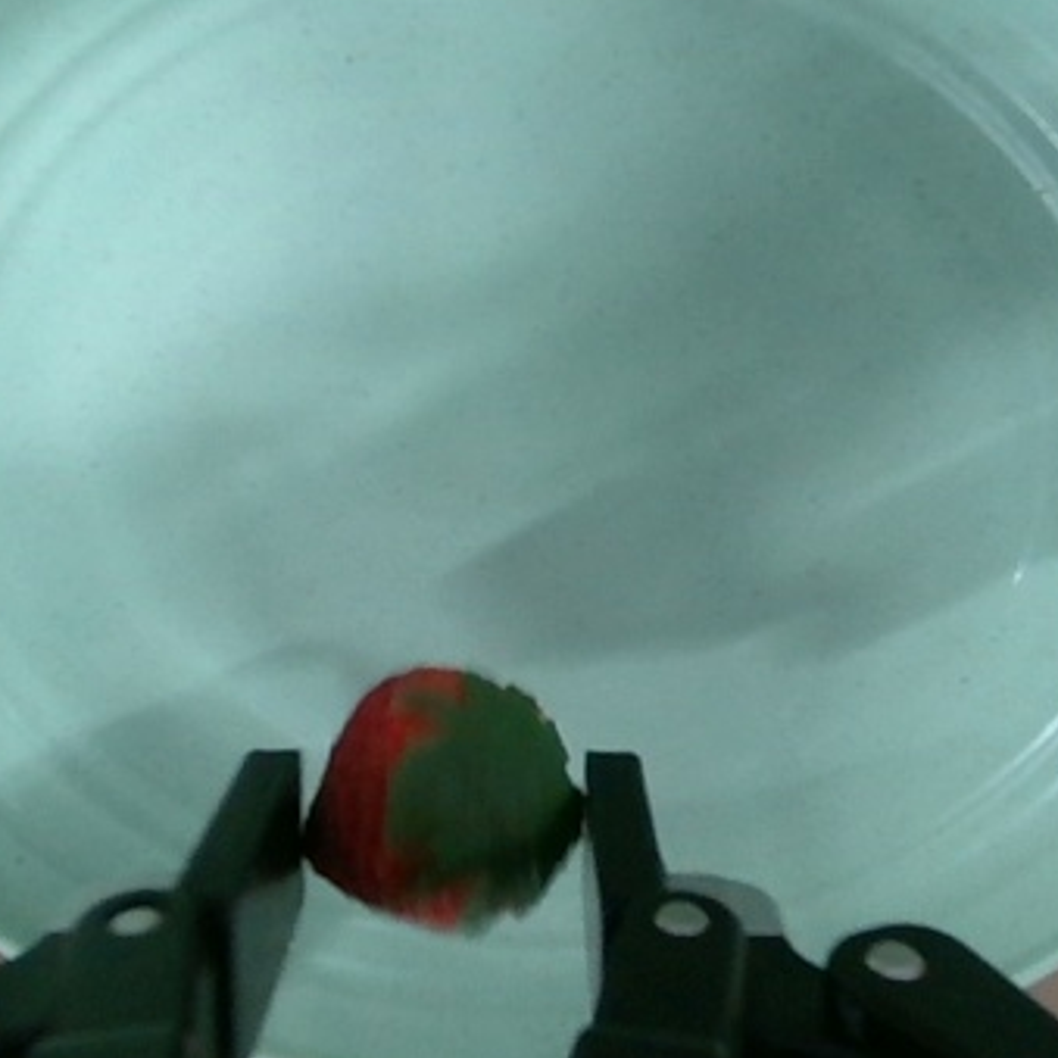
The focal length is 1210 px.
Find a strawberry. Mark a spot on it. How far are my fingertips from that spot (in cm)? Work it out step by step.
Where the fingertips would meet: pixel (439, 820), depth ≈ 16.4 cm
Strawberry: pixel (447, 809), depth ≈ 14.4 cm
Forward = object depth - fingertip depth = 14.4 - 16.4 = -2.0 cm
Right of the fingertips ≈ 0.2 cm
Down from the fingertips ≈ -0.9 cm
Total distance = sqrt(forward^2 + right^2 + down^2) = sqrt((-2.0)^2 + 0.2^2 + (-0.9)^2) = 2.2 cm
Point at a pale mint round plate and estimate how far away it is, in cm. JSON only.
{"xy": [635, 238], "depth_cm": 14.2}
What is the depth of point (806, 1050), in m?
0.105
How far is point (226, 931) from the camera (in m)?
0.123
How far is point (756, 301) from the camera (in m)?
0.146
